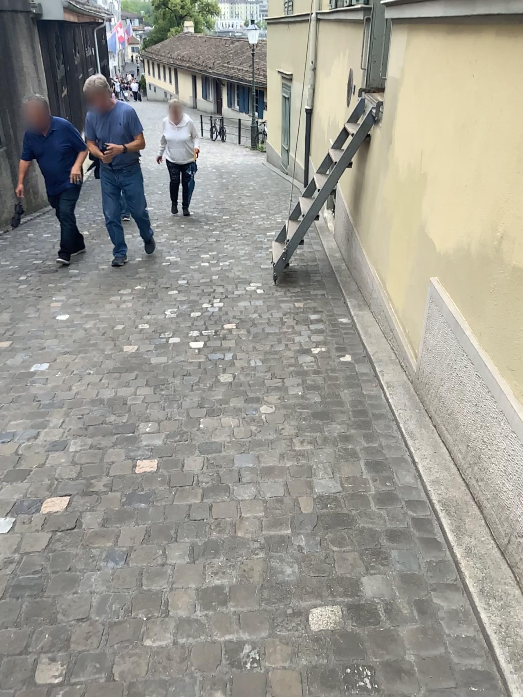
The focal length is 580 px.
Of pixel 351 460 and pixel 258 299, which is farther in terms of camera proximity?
pixel 258 299

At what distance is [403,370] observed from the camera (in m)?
3.11

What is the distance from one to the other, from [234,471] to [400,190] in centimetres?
197

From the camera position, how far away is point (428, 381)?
2.64 meters

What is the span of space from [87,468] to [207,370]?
106cm

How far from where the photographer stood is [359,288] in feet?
14.9

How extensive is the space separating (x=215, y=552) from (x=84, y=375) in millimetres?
1693

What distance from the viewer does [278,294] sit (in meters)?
4.67

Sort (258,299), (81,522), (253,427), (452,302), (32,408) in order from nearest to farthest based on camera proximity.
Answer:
(81,522)
(452,302)
(253,427)
(32,408)
(258,299)

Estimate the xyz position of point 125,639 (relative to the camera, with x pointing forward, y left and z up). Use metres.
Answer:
(1.63, 0.38, -0.84)

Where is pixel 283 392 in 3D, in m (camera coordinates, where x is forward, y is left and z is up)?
(3.08, -0.12, -0.27)

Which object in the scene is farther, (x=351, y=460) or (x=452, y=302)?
(x=351, y=460)

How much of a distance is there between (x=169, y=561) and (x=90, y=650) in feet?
1.26

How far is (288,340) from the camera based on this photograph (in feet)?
12.4

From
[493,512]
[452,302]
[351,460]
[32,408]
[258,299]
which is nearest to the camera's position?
[493,512]

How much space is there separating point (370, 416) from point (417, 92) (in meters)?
1.76

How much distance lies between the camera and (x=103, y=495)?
2.27 metres

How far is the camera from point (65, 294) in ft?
16.1

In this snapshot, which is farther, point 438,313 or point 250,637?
point 438,313

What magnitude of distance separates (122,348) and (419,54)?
7.92 ft

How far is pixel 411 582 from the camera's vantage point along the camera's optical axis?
5.93ft

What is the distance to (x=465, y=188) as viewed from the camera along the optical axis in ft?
7.43

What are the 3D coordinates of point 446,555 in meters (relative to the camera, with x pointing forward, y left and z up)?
(1.89, -0.61, -0.70)
